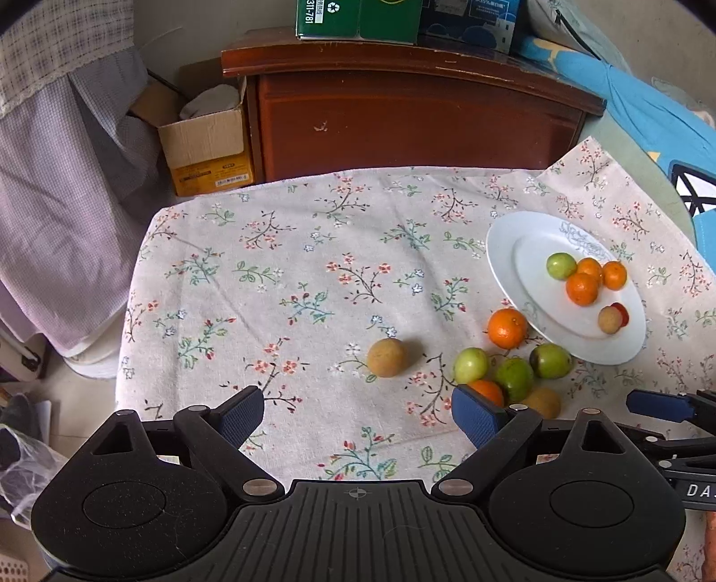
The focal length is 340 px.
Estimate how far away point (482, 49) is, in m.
0.37
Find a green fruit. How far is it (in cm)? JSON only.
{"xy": [550, 360], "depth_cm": 22.1}
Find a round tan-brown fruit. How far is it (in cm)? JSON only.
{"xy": [386, 360], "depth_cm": 21.6}
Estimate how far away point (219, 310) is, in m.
0.25
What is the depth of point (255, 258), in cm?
29.2
